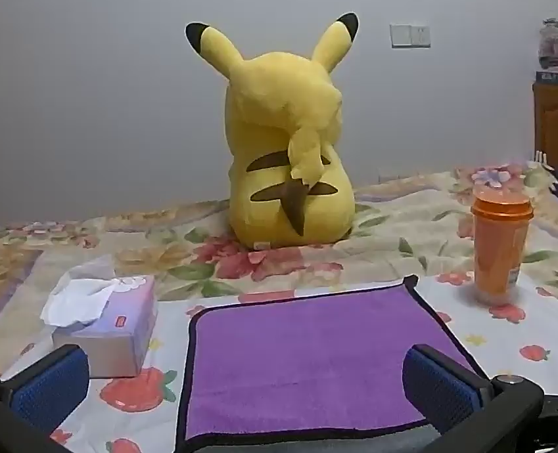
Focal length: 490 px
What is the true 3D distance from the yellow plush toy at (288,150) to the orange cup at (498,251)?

40.2 centimetres

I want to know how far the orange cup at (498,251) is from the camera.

55.7 centimetres

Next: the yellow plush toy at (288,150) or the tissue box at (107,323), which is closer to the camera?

The tissue box

